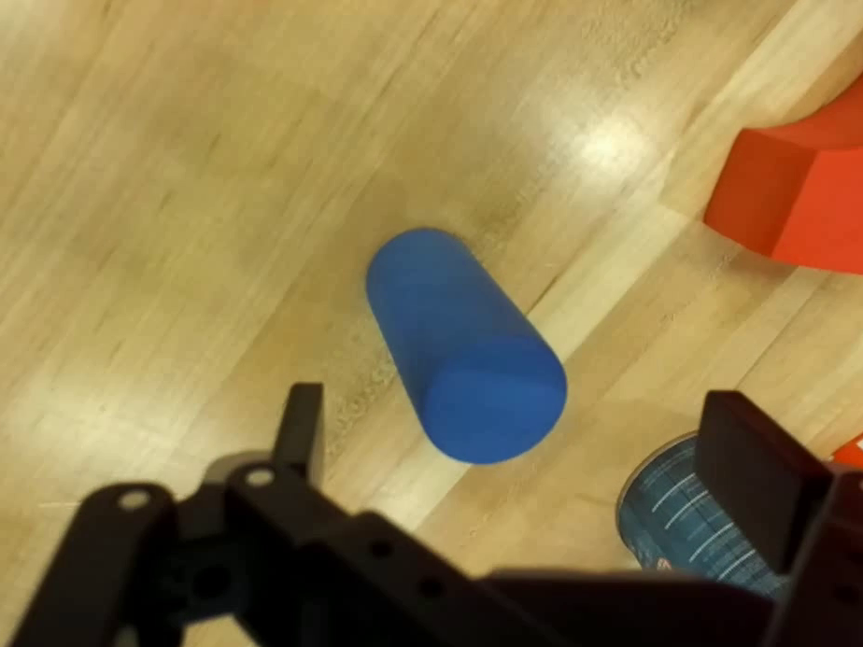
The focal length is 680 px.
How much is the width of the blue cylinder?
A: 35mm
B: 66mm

A

